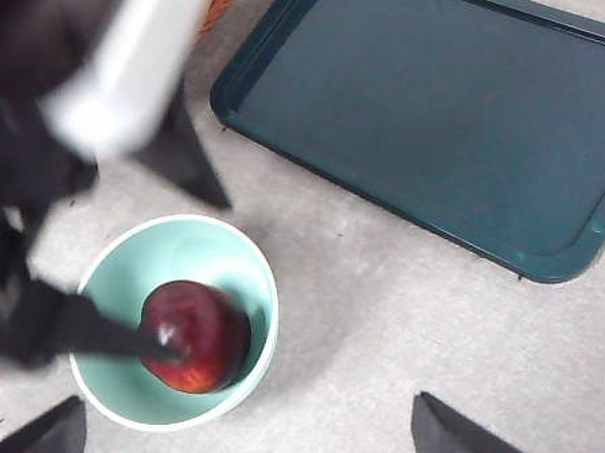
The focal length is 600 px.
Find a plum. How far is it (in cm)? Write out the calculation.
Location: (199, 338)
Edges: (185, 392), (203, 284)
Size in pixels = √((203 - 185)² + (392 - 284)²) = 109 px
Real size ≈ 5.8 cm
Distance from the camera = focal length × real size / size in pixels = 600 × 5.8 / 109 = 31.9 cm
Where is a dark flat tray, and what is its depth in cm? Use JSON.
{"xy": [453, 97], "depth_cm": 38.0}
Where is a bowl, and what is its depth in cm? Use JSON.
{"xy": [124, 412], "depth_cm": 30.3}
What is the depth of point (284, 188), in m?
0.395
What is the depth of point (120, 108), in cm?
16.4
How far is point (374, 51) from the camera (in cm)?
40.9
